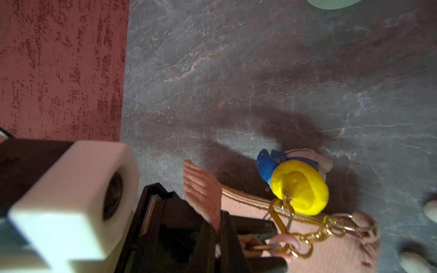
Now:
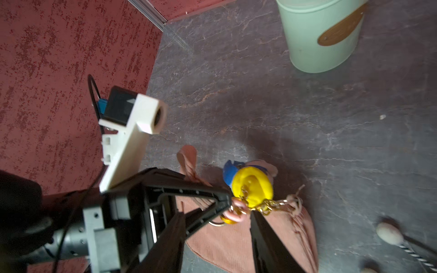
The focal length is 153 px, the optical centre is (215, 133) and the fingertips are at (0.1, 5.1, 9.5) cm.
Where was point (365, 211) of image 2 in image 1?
[409, 187]
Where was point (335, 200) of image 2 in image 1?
[367, 176]
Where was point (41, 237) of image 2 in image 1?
out of view
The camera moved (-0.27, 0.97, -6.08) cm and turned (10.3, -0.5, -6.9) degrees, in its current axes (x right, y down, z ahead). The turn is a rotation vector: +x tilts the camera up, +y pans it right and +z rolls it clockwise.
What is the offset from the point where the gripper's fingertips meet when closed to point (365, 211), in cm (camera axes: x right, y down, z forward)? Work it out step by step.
Same point in image 1: (409, 187)
Lens distortion: small
With the camera's turn undone = (409, 187) rotated by (-10.3, 0.5, 6.9) degrees = (422, 248)
Disparity in x = 422 - 365 = 57 px
Pixels from centre = 422 - 215 = 207 px
Depth = (focal length · move right - pixels from centre · move ahead) / disparity = (153 · (-0.27) - 207 · (-6.08)) / 57 = (-41.31 - (-1258.56)) / 57 = 1217.25 / 57 = 21.4 cm
Right of the camera ≈ 21.0 cm
Down from the camera ≈ 10.2 cm
Offset = (right, down, depth) - fingertips = (21.0, 10.2, 21.4) - (0.1, 5.1, 9.5) = (20.9, 5.1, 11.9) cm
If I closed now, would that point be between the fingertips? no
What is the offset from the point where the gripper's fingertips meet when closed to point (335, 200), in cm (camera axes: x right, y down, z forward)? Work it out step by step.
Same point in image 1: (367, 176)
Lens distortion: small
With the camera's turn undone = (367, 176) rotated by (-10.3, 0.5, 6.9) degrees = (374, 229)
Disparity in x = 374 - 335 = 39 px
Pixels from centre = 374 - 215 = 159 px
Depth = (focal length · move right - pixels from centre · move ahead) / disparity = (153 · (-0.27) - 159 · (-6.08)) / 39 = (-41.31 - (-966.72)) / 39 = 925.41 / 39 = 23.7 cm
Right of the camera ≈ 18.6 cm
Down from the camera ≈ 9.7 cm
Offset = (right, down, depth) - fingertips = (18.6, 9.7, 23.7) - (0.1, 5.1, 9.5) = (18.5, 4.6, 14.2) cm
If I closed now, would that point be between the fingertips? no
